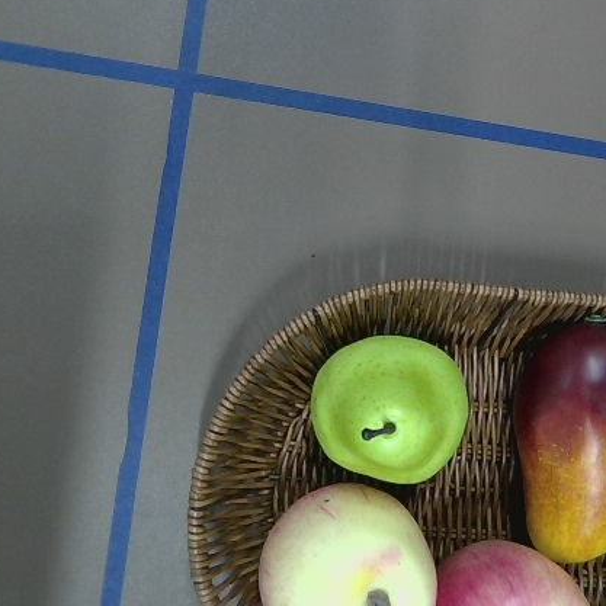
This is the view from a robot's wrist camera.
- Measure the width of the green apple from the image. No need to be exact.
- 0.07 m
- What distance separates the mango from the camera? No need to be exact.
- 0.32 m
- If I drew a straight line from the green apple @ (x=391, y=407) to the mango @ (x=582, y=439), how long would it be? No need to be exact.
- 0.11 m
